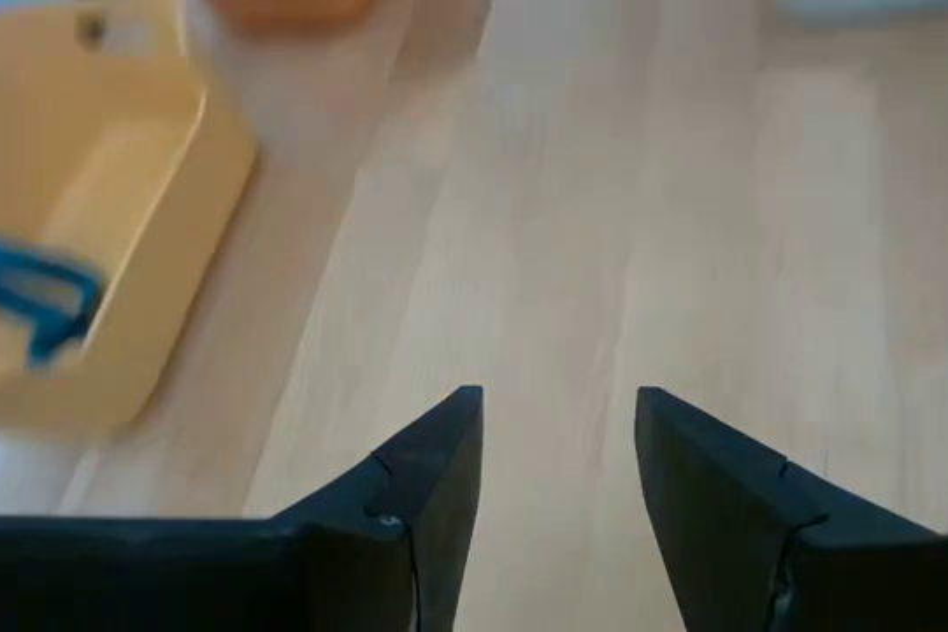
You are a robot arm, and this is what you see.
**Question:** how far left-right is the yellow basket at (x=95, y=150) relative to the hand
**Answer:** 25.0 cm left

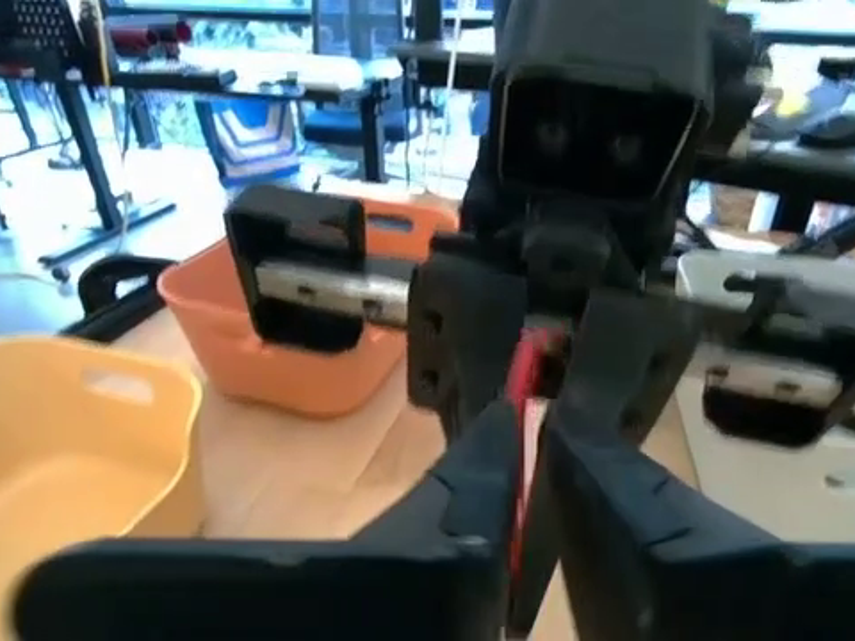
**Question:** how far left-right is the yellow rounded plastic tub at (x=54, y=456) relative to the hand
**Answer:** 25.0 cm left

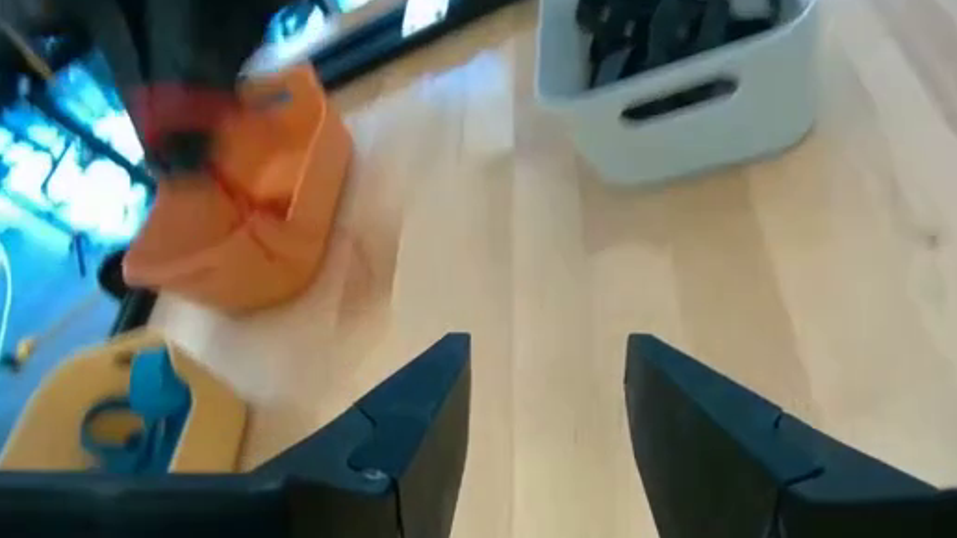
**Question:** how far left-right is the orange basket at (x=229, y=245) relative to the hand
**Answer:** 18.7 cm left

